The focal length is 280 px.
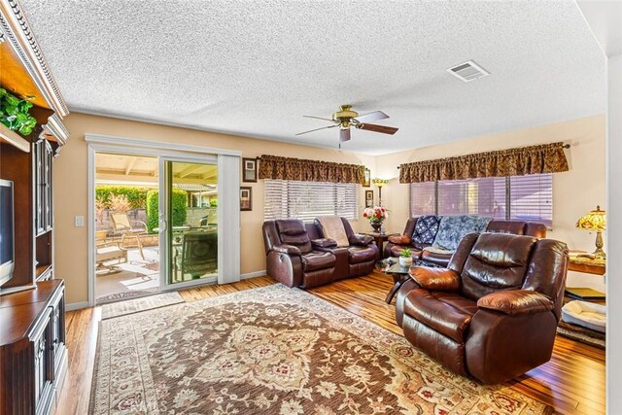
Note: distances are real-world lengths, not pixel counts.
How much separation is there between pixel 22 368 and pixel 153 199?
5.75m

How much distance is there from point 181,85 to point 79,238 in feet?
8.14

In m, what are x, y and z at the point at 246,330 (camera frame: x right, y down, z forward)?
(-0.68, 1.30, 2.98)

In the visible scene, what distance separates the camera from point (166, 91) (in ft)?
9.86

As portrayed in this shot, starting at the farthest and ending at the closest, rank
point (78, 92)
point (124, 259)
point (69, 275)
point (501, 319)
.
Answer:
point (124, 259)
point (69, 275)
point (78, 92)
point (501, 319)

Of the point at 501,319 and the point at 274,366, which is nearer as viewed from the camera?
the point at 501,319

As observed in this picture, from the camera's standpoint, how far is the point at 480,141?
16.6 feet

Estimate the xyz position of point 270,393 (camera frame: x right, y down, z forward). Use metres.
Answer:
(-0.29, 1.33, 2.03)

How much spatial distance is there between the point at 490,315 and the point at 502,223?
3064 millimetres

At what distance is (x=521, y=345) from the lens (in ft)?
6.79

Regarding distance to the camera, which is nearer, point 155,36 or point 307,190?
point 155,36

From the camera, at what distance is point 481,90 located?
9.86ft

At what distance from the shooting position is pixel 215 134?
4727 mm

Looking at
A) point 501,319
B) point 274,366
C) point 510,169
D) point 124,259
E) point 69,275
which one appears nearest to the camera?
point 501,319

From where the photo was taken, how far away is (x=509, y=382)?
215cm

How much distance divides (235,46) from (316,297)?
318 cm

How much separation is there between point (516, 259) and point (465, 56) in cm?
178

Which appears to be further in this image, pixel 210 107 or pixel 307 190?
pixel 307 190

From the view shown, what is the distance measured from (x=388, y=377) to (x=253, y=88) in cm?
291

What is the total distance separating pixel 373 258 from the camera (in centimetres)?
534

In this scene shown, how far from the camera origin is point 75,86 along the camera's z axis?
9.41 feet

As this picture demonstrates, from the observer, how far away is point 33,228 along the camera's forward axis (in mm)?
2078

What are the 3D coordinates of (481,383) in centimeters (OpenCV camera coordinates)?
(127, 131, 211)
